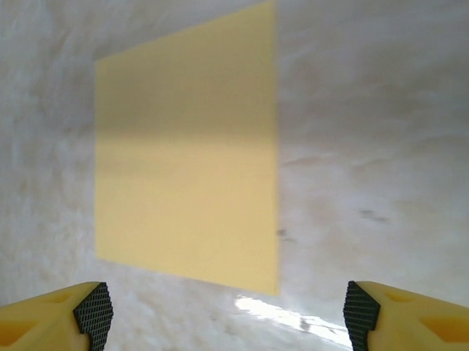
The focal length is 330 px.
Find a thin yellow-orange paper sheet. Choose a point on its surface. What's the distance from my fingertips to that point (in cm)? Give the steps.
Where the fingertips would meet: at (228, 296), depth ≈ 9.3 cm
Thin yellow-orange paper sheet: at (186, 147), depth ≈ 24.7 cm
Forward = object depth − fingertip depth = 24.7 − 9.3 = 15.4 cm
Right of the fingertips ≈ -3.1 cm
Down from the fingertips ≈ -5.5 cm
Total distance = √(forward² + right² + down²) = √(15.4² + (-3.1)² + (-5.5)²) = 16.6 cm
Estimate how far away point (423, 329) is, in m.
0.065
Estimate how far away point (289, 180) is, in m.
0.201
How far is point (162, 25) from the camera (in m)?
0.262
